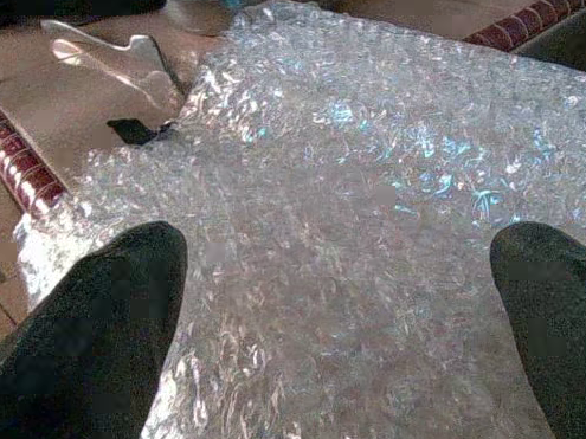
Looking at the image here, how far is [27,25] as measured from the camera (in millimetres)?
396

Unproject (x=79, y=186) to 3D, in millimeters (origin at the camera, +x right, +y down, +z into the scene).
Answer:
(-77, -12, 176)

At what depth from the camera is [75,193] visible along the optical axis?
174 millimetres

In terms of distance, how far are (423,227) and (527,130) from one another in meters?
0.04

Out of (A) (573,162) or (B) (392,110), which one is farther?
(B) (392,110)

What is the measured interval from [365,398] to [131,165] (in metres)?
0.12

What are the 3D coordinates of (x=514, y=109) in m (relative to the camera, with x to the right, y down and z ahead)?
(0.061, -0.030, 0.128)

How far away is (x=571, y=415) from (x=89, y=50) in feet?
1.17

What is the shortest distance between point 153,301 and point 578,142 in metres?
0.11

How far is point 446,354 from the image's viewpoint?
96mm

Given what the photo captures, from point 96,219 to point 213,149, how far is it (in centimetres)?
4.5

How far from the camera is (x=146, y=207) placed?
0.16m

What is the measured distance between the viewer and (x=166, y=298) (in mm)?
88

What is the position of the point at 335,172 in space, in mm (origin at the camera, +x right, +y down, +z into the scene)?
(13, -14, 143)

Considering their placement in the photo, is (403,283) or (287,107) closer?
(403,283)

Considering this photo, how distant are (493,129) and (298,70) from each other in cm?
7.2

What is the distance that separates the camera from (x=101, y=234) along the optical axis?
153 millimetres

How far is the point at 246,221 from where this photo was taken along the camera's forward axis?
139 mm

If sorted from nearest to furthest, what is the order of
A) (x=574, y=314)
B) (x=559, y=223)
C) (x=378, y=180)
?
(x=574, y=314), (x=559, y=223), (x=378, y=180)

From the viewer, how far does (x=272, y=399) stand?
9.9 cm

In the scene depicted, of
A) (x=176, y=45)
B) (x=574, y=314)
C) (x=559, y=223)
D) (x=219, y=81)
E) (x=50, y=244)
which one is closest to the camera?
(x=574, y=314)

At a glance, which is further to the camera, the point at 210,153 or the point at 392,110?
the point at 210,153

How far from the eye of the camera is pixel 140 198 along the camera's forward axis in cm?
16.1
